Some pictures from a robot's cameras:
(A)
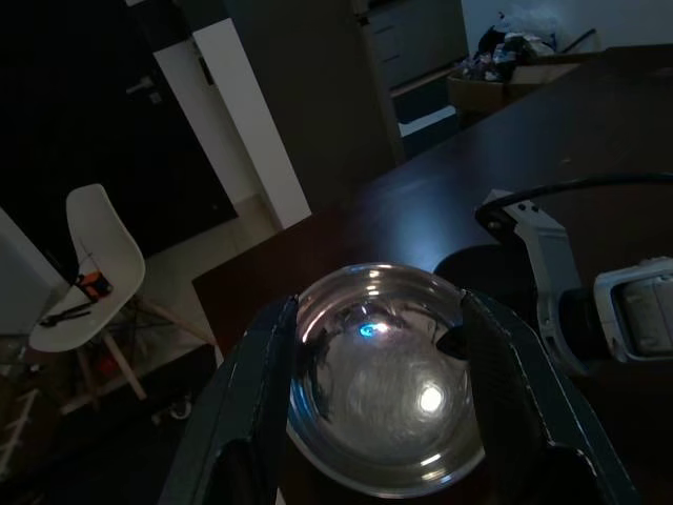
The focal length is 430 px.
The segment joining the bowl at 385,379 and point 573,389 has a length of 286 millimeters.
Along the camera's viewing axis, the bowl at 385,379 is 347 millimeters out.
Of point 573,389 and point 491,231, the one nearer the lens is point 573,389.
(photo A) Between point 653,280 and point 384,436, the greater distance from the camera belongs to point 384,436.
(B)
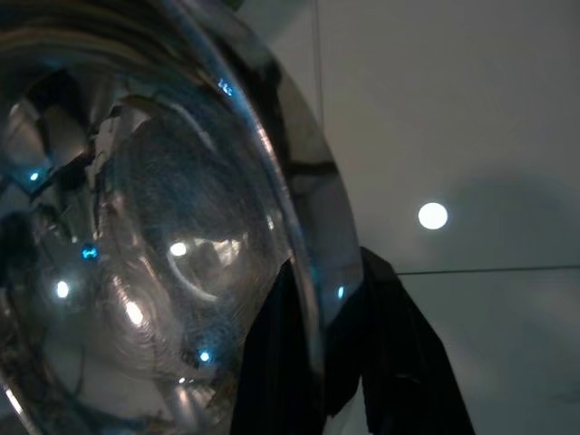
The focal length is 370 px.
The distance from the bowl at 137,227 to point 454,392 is 122 millimeters.
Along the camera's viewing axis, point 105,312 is 159 millimeters out.
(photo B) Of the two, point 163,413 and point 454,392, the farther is point 163,413.
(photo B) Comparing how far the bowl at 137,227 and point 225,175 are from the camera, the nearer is point 225,175.
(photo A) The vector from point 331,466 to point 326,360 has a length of 89 millimeters.
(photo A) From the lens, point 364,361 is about 360 millimeters away.
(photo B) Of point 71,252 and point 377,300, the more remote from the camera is point 71,252.
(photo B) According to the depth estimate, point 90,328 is 164 millimeters from the camera.
